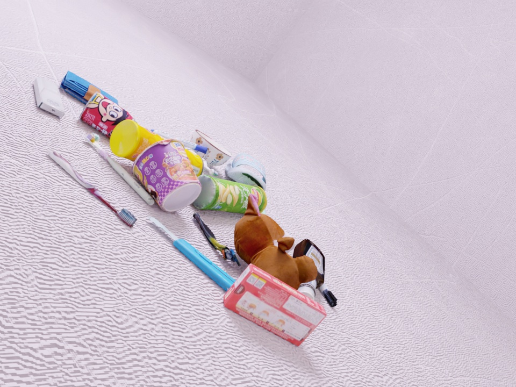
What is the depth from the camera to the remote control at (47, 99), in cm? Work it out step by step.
Edge pixels: (36, 78), (61, 117)
Actual size parallel to the image plane ≈ 9.1 cm
Size in the image = √((61 - 36)² + (117 - 78)²) = 46 px
Focal length ≈ 490 px
Distance from the camera = focal length · actual size / size in the image = 490 · 9.1 / 46 = 96.9 cm
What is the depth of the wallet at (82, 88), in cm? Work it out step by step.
Edge pixels: (66, 73), (117, 104)
Actual size parallel to the image plane ≈ 13.6 cm
Size in the image = √((117 - 66)² + (104 - 73)²) = 60 px
Distance from the camera = focal length · actual size / size in the image = 490 · 13.6 / 60 = 111.1 cm
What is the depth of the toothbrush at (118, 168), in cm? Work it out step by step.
Edge pixels: (89, 134), (153, 204)
Actual size parallel to the image plane ≈ 17.4 cm
Size in the image = √((153 - 89)² + (204 - 134)²) = 95 px
Distance from the camera = focal length · actual size / size in the image = 490 · 17.4 / 95 = 89.7 cm
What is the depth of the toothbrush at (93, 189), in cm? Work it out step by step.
Edge pixels: (49, 152), (134, 223)
Actual size parallel to the image plane ≈ 17.6 cm
Size in the image = √((134 - 49)² + (223 - 152)²) = 111 px
Distance from the camera = focal length · actual size / size in the image = 490 · 17.6 / 111 = 77.7 cm
